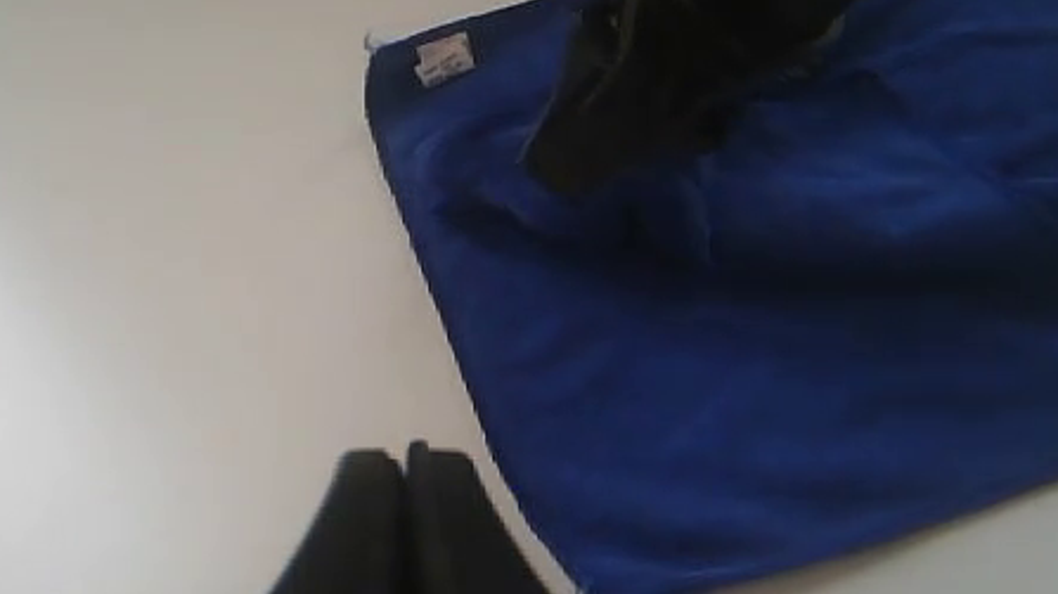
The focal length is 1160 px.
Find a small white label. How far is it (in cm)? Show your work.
Location: (446, 62)
Edge pixels: (414, 70), (470, 49)
Span in pixels = sqrt((470 - 414)^2 + (70 - 49)^2) = 60 px
True span: about 2.7 cm
Distance = focal length * true span / span in pixels = 1160 * 2.7 / 60 = 52.2 cm
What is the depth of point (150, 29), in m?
0.618
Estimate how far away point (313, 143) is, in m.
0.525
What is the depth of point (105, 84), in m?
0.597
